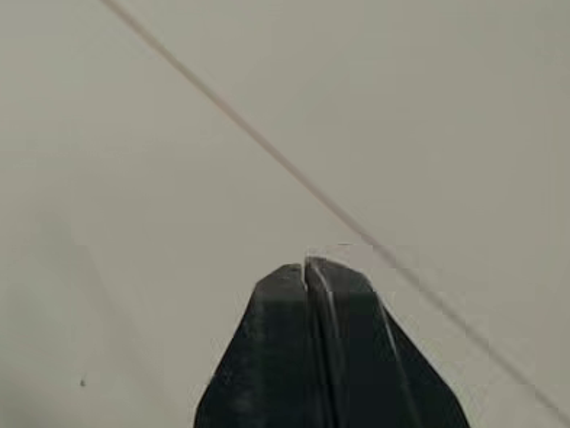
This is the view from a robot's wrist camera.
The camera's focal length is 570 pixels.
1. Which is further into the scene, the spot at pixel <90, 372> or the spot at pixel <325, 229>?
the spot at pixel <325, 229>
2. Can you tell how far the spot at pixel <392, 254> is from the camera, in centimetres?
25.3 cm
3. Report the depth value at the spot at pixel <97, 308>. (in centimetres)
24.1 cm
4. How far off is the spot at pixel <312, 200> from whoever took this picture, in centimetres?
28.2 cm
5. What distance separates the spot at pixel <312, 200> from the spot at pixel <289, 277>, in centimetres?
20.0 cm
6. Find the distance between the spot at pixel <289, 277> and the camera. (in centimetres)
8.3 cm
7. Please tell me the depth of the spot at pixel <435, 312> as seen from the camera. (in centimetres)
23.0 cm
